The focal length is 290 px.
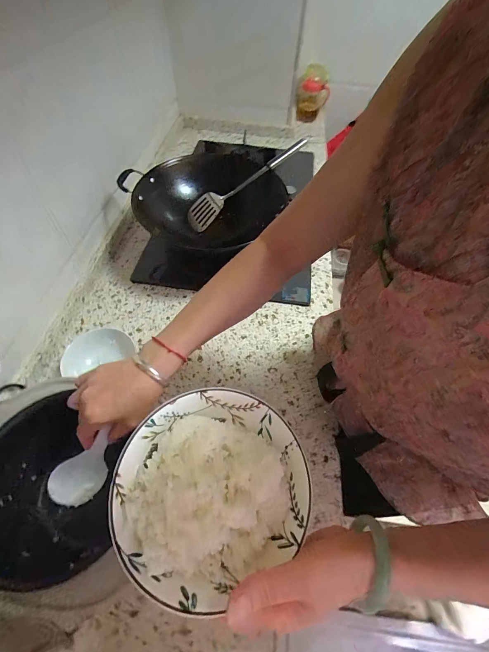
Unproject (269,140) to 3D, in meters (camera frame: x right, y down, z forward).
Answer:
(0.099, -0.735, 1.149)

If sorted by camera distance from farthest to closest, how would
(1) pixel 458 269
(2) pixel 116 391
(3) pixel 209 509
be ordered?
(2) pixel 116 391
(3) pixel 209 509
(1) pixel 458 269

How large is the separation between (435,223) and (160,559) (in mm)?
334

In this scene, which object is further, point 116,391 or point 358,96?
point 358,96

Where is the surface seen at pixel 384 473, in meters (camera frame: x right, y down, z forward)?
(0.204, 0.215, 0.424)

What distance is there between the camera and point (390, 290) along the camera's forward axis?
0.248 metres

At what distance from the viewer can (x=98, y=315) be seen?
25.99 inches

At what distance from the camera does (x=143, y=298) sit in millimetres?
691

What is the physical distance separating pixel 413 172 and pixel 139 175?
64.0 cm

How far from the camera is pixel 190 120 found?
1142 mm

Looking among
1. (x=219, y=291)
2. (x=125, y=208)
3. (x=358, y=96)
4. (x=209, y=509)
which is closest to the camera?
(x=209, y=509)

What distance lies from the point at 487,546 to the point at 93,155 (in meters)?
1.371

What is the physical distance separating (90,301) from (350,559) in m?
0.668

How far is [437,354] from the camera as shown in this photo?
230 mm

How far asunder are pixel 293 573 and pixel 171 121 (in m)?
1.334

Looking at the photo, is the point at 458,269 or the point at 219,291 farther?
the point at 219,291

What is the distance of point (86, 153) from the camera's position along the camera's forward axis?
101.9 centimetres

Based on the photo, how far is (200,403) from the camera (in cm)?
30.7

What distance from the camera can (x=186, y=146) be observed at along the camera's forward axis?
1.108m

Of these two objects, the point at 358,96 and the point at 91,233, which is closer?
the point at 91,233

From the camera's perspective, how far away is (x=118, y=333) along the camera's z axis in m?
0.575

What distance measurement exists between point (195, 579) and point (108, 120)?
109.5 cm

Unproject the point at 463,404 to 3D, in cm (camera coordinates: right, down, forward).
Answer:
(16.3, 5.9, 21.6)
